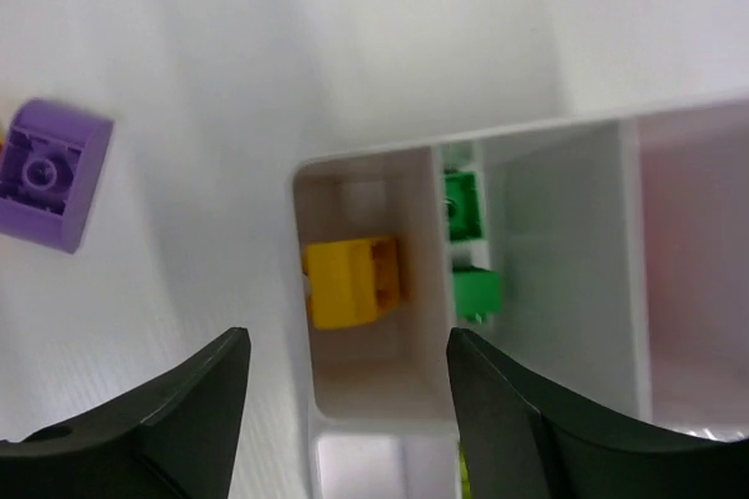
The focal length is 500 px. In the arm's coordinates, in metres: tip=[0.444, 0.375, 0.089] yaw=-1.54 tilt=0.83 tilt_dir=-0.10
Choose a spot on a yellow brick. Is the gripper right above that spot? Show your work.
Yellow brick: at (353, 282)
Where the gripper would land: (335, 320)
Gap right in the picture ≈ 0.007 m
Gap up in the picture ≈ 0.014 m
Picture right, in the arm's axes = (cos(yaw), sin(yaw)) = (cos(-1.54), sin(-1.54)) = (0.031, -1.000)
Picture up, in the arm's axes = (-sin(yaw), cos(yaw)) = (1.000, 0.031)
Move = gap right × picture right + gap up × picture up = 0.007 × (0.031, -1.000) + 0.014 × (1.000, 0.031) = (0.014, -0.007) m
New position = tip + move = (0.444, 0.375) + (0.014, -0.007) = (0.458, 0.368) m
Distance to move = √(0.014² + (-0.007)²) = 0.016 m
Lined up (within 0.02 m)? 0.016 < 0.02, so yes
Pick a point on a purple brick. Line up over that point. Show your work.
Purple brick: at (51, 174)
Where the gripper would land: (335, 320)
Gap right in the picture ≈ -0.117 m
Gap up in the picture ≈ 0.060 m
Picture right, in the arm's axes = (cos(yaw), sin(yaw)) = (cos(-1.54), sin(-1.54)) = (0.031, -1.000)
Picture up, in the arm's axes = (-sin(yaw), cos(yaw)) = (1.000, 0.031)
Move = gap right × picture right + gap up × picture up = -0.117 × (0.031, -1.000) + 0.060 × (1.000, 0.031) = (0.056, 0.119) m
New position = tip + move = (0.444, 0.375) + (0.056, 0.119) = (0.500, 0.494) m
Distance to move = √(0.056² + 0.119²) = 0.132 m
Lined up to begin with (within 0.02 m)? 0.132 ≥ 0.02, so no
